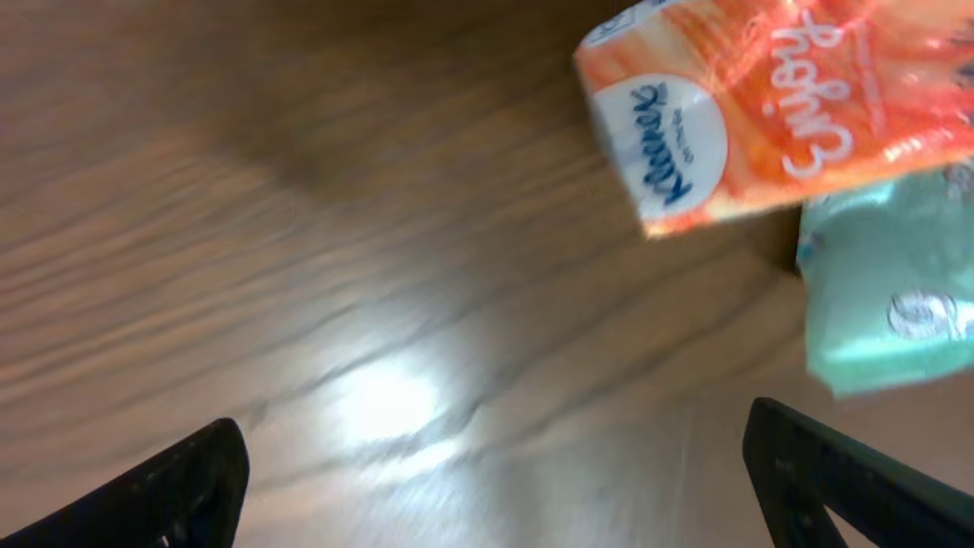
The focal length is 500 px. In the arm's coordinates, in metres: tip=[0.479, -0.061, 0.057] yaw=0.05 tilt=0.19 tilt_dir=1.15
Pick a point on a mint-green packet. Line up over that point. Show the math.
Mint-green packet: at (888, 233)
Spot straight below the gripper: (465, 331)
Error right in the image ~ 0.111 m
Error up in the image ~ 0.035 m
Image right, in the arm's axes = (cos(yaw), sin(yaw)) = (cos(0.05), sin(0.05)) = (0.999, 0.050)
Image up, in the arm's axes = (-sin(yaw), cos(yaw)) = (-0.050, 0.999)
Move = error right * image right + error up * image up = 0.111 * (0.999, 0.050) + 0.035 * (-0.050, 0.999) = (0.109, 0.041) m
Target = tip + move = (0.479, -0.061) + (0.109, 0.041) = (0.588, -0.020) m
Length of the move = sqrt(0.109**2 + 0.041**2) = 0.116 m
Lined up before moving (within 0.02 m)? 0.116 >= 0.02, so no
